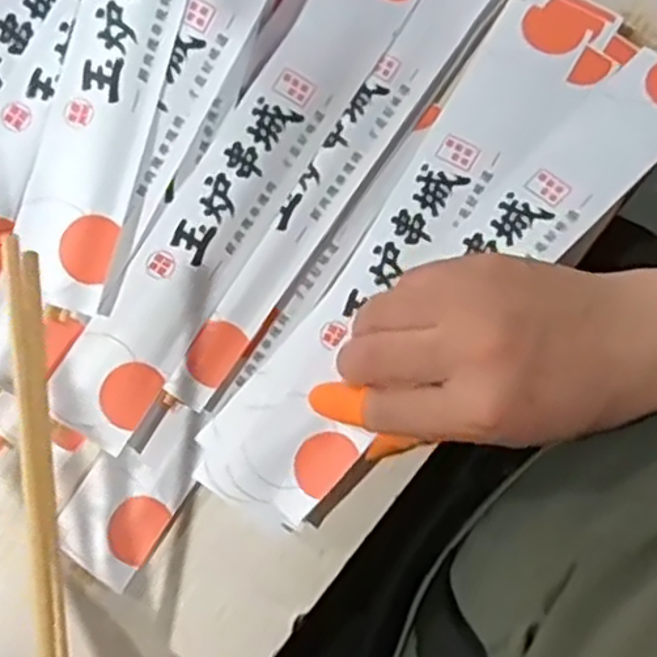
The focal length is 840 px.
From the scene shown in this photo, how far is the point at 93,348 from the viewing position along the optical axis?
1.235 feet

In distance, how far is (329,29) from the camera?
40.7cm

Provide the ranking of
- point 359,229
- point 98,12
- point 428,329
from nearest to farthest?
point 428,329 < point 98,12 < point 359,229

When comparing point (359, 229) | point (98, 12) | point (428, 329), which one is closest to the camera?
point (428, 329)

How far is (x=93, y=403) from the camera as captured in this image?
376 mm

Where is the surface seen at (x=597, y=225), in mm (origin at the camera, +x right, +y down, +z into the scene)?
(122, -47, 388)

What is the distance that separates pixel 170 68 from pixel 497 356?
0.195 metres

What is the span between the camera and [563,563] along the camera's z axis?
33.3 centimetres

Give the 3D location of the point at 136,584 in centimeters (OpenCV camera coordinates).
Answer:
(-8.8, 11.7, 38.7)

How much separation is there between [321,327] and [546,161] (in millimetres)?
131

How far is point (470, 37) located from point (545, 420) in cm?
20.6

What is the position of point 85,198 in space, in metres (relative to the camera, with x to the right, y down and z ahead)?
(-0.108, -0.058, 0.368)

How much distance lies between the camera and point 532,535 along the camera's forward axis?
14.14 inches

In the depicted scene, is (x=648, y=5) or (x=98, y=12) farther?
(x=648, y=5)

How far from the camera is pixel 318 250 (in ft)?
1.338

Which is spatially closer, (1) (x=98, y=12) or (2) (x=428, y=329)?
(2) (x=428, y=329)

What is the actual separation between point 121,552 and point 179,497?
0.116ft

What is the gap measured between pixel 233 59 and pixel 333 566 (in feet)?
0.778

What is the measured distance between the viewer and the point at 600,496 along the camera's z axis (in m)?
0.348

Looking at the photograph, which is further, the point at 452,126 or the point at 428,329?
the point at 452,126

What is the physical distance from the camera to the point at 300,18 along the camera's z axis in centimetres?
40.3

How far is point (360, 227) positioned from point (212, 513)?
15.3 centimetres

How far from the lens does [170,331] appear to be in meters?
0.385
